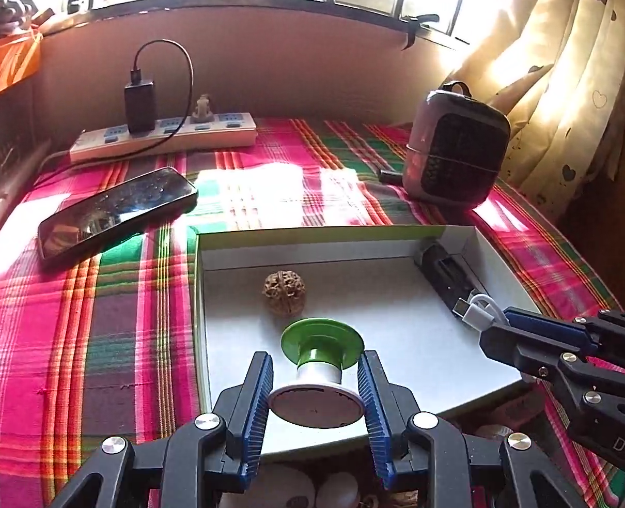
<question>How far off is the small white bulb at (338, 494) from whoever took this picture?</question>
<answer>0.112 m</answer>
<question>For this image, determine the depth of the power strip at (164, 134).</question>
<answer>0.352 m</answer>
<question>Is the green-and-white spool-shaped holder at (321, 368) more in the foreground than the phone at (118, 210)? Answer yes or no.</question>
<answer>yes</answer>
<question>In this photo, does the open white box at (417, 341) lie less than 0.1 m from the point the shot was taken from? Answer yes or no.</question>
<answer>no</answer>
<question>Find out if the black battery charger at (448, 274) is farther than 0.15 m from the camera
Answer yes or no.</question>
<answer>yes</answer>
